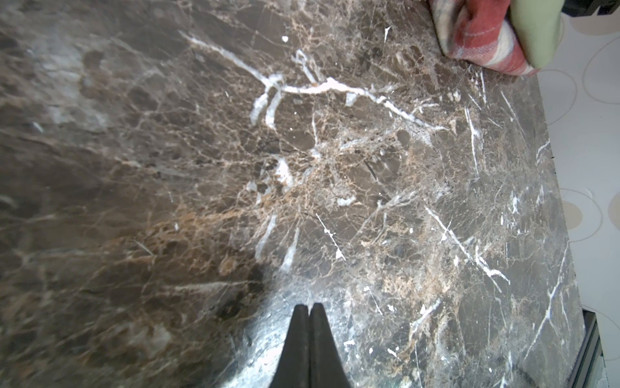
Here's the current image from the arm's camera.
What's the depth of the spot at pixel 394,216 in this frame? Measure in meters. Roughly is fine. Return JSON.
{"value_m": 0.17}

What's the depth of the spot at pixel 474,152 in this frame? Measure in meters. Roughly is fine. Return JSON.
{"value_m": 0.24}

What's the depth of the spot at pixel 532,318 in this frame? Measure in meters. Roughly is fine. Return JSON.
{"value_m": 0.28}

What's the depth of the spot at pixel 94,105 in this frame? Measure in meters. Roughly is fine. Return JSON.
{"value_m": 0.09}

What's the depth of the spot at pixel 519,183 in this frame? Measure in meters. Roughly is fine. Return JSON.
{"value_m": 0.30}

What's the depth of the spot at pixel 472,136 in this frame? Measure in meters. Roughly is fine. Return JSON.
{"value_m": 0.24}

